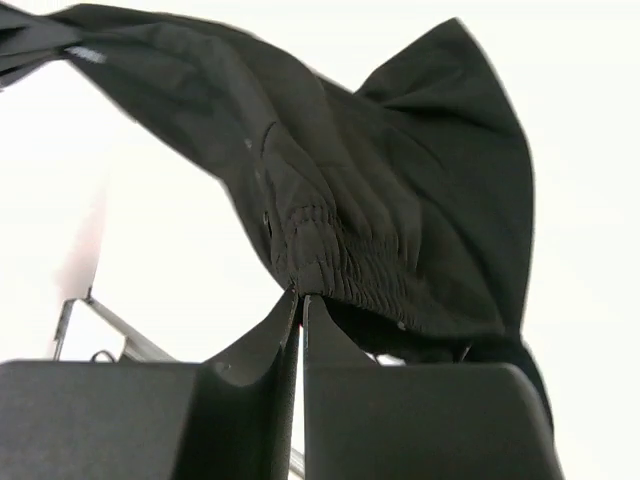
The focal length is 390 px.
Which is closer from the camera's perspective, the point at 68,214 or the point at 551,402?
the point at 551,402

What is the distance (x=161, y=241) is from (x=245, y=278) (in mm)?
213

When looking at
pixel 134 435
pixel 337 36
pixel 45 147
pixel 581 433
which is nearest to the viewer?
pixel 134 435

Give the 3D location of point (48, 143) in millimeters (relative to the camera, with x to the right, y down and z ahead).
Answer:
(-494, -186, 704)

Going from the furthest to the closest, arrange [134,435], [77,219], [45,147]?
[77,219] → [45,147] → [134,435]

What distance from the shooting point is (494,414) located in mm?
31

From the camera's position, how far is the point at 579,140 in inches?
14.63

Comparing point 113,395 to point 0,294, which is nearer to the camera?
point 113,395

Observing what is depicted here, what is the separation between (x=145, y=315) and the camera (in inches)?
27.47

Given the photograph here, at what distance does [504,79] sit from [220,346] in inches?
20.11

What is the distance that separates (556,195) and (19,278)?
88.4cm

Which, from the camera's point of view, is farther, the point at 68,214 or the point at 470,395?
the point at 68,214

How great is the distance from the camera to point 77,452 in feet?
0.10

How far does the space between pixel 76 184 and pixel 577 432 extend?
2.863 ft

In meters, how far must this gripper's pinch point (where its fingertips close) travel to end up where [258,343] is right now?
0.06

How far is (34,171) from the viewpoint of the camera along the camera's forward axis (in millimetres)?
699

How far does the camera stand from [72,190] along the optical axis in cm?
76.1

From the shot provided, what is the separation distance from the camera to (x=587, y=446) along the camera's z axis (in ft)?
1.13

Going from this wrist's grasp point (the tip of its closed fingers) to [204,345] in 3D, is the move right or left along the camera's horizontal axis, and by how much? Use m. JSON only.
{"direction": "left", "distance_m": 0.175}

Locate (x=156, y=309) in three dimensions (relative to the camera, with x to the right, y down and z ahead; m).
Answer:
(-0.286, 0.111, 0.682)

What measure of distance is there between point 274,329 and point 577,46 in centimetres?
44.3

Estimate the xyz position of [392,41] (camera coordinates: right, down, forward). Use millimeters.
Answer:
(90, -256, 487)

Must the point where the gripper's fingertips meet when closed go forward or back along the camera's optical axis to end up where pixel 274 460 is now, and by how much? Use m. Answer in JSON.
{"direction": "back", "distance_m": 0.078}

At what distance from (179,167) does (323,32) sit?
1.084ft

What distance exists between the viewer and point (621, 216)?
34.9cm

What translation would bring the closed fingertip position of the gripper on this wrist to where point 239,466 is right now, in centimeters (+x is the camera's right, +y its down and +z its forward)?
(-0.4, 1.2, -9.9)

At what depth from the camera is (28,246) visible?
0.73 meters
